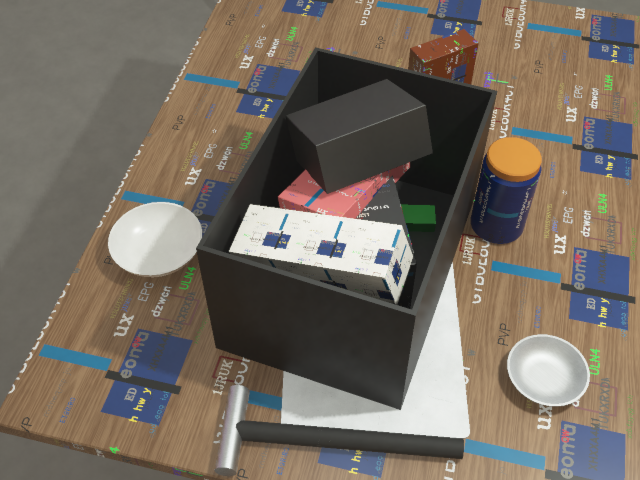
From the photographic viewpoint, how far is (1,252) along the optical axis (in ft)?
6.561

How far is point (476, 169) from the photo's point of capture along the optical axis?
113.9cm

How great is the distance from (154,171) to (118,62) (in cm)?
123.5

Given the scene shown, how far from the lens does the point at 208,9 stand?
2591 millimetres

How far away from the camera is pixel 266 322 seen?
1011mm

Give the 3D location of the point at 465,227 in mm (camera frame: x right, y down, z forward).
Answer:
(219, -19, 1245)

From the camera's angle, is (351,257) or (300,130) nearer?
(351,257)

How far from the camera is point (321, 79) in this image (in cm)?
119.4

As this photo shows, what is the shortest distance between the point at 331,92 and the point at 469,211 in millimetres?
274

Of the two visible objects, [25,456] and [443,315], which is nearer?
[443,315]

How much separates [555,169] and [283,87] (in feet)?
1.576

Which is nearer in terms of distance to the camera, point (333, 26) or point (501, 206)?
point (501, 206)

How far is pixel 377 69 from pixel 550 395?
493 mm

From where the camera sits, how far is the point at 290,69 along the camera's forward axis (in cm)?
147.0

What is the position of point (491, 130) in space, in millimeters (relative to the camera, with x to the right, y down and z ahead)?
(284, -182, 1373)

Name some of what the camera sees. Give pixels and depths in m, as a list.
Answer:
- block (419, 217): 1.224 m

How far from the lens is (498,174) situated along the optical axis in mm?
1118

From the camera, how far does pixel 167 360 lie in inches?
43.52
